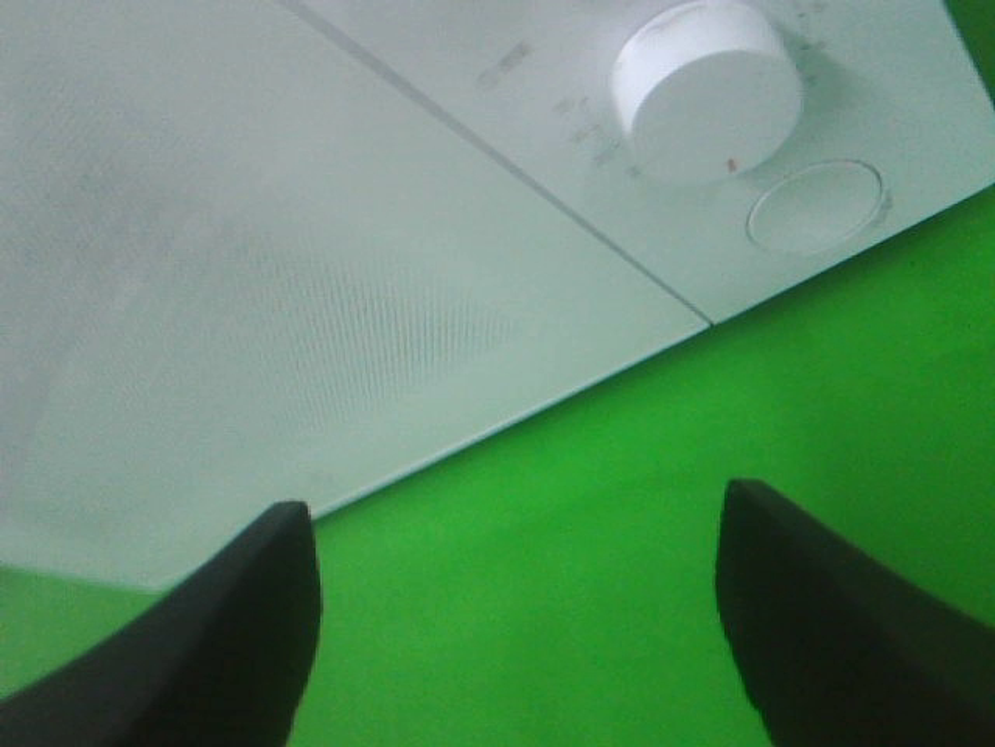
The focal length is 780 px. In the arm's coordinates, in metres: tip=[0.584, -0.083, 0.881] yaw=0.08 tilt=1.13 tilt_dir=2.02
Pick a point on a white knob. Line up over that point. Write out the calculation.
White knob: pixel (706, 70)
Where the gripper would land: (798, 704)
Gap right in the image ≈ 0.048 m (measured parallel to the ground, though from here the point appears left of the landing spot)
Gap up in the image ≈ 0.084 m
Image right, in the arm's axes = (cos(yaw), sin(yaw)) = (cos(0.08), sin(0.08)) = (0.997, 0.080)
Image up, in the arm's axes = (-sin(yaw), cos(yaw)) = (-0.080, 0.997)
Move = gap right · image right + gap up · image up = 0.048 · (0.997, 0.080) + 0.084 · (-0.080, 0.997) = (0.041, 0.088) m
Goal = tip + move = (0.584, -0.083) + (0.041, 0.088) = (0.625, 0.005) m
Length of the move = √(0.041² + 0.088²) = 0.097 m
Already lined up (within 0.02 m)? 0.097 ≥ 0.02, so no
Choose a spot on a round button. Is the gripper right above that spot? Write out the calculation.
Round button: pixel (816, 206)
Where the gripper would land: (798, 704)
Gap right in the image ≈ 0.052 m
Gap up in the image ≈ 0.100 m
Image right, in the arm's axes = (cos(yaw), sin(yaw)) = (cos(0.08), sin(0.08)) = (0.997, 0.080)
Image up, in the arm's axes = (-sin(yaw), cos(yaw)) = (-0.080, 0.997)
Move = gap right · image right + gap up · image up = 0.052 · (0.997, 0.080) + 0.100 · (-0.080, 0.997) = (0.044, 0.104) m
Goal = tip + move = (0.584, -0.083) + (0.044, 0.104) = (0.628, 0.021) m
Length of the move = √(0.044² + 0.104²) = 0.113 m
Lined up (within 0.02 m)? 0.113 ≥ 0.02, so no
